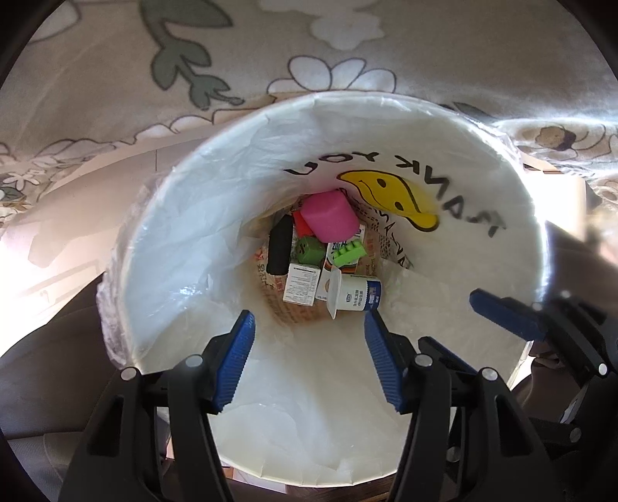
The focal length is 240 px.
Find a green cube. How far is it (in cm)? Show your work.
Location: (309, 249)
Edges: (294, 248), (325, 254)
Size in pixels = sqrt((325 - 294)^2 + (254 - 248)^2) = 32 px
Physical size ≈ 4.2 cm
Depth = focal length * physical size / size in pixels = 240 * 4.2 / 32 = 31.5 cm
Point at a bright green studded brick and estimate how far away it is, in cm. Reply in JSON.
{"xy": [350, 253], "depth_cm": 29.4}
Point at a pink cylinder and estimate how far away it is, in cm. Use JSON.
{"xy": [328, 216], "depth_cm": 27.0}
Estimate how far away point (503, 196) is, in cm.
9.9
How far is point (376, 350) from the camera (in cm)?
9.8
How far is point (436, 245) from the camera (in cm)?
18.8
